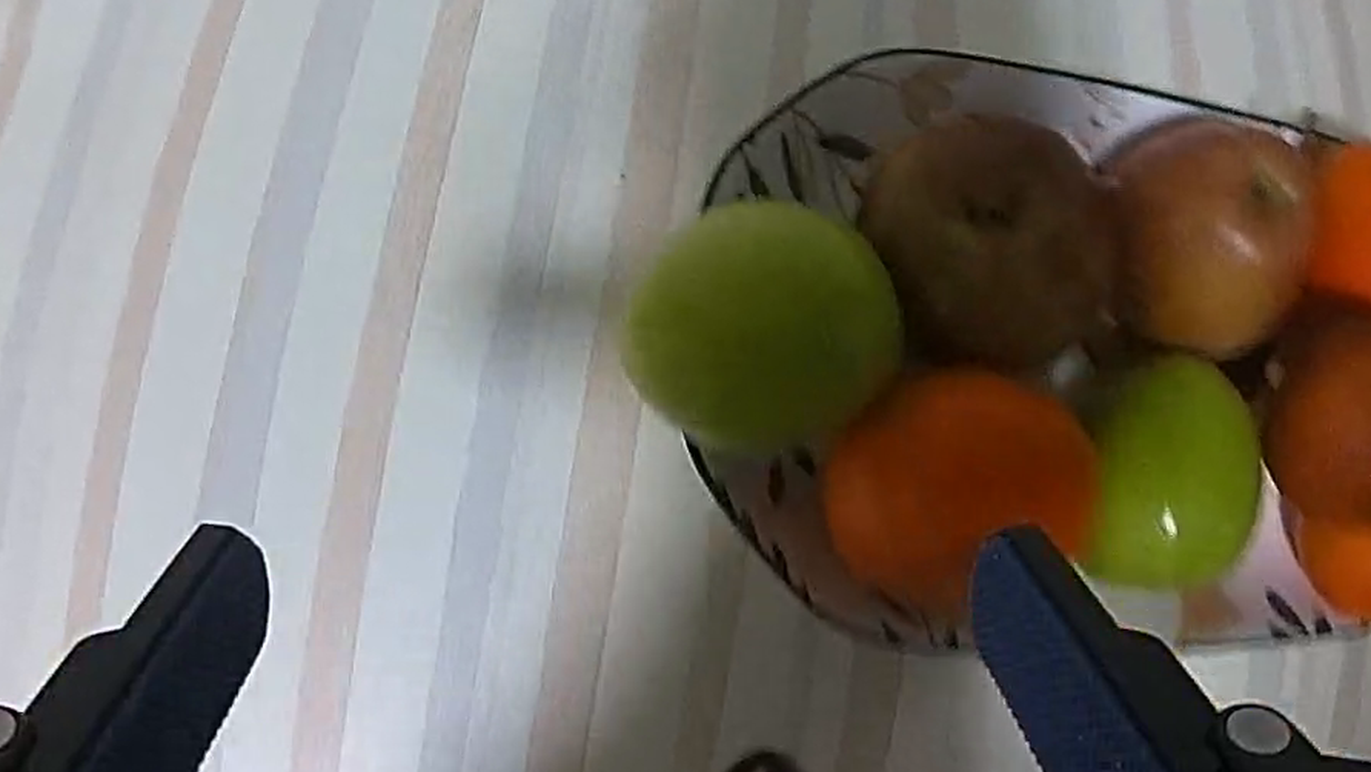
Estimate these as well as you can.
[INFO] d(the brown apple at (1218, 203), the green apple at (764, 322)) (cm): 12.3
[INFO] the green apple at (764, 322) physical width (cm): 5.4
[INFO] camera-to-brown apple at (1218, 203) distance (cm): 19.7
